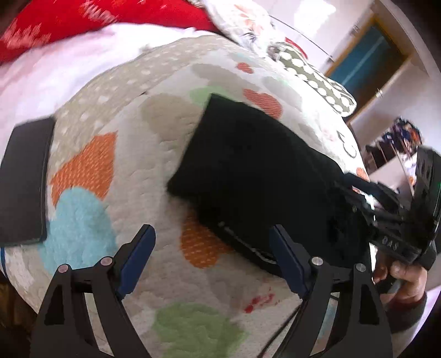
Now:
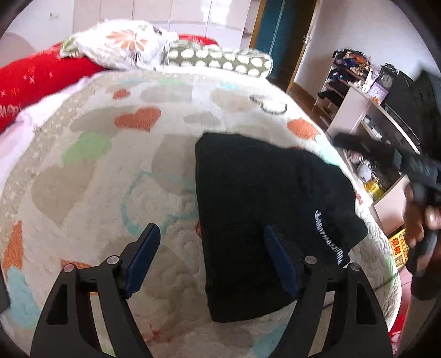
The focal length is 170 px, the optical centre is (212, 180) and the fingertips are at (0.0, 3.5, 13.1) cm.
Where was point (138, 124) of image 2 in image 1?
[265, 108]
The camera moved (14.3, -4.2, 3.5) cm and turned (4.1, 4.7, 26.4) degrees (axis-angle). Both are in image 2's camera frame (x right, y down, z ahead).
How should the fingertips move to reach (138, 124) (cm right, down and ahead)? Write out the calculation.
Match in image 1: (265, 108)
Lens distortion: too large to triangulate
Estimated depth ≈ 26.9 cm
Right of the camera ≈ -13.0 cm
Down from the camera ≈ -9.8 cm
Offset = (right, down, depth) - fingertips = (-13.0, -9.8, 26.9) - (0.0, 3.5, 13.1) = (-13.0, -13.3, 13.8) cm
Would the fingertips close on that exact spot? no
